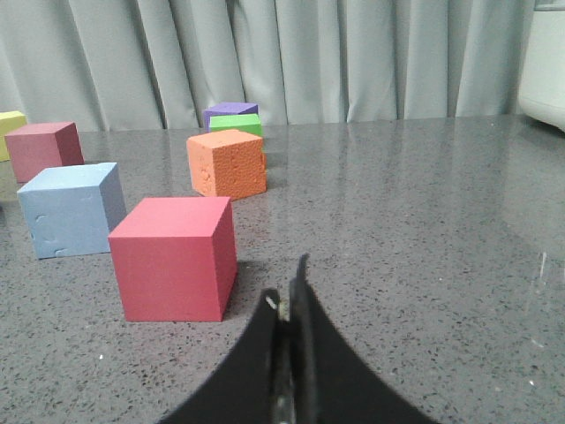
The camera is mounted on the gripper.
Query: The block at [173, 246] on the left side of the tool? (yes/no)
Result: yes
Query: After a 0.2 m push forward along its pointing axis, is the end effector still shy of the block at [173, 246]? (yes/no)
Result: no
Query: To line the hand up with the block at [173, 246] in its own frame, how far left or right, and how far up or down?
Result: left: 0.065 m, down: 0.041 m
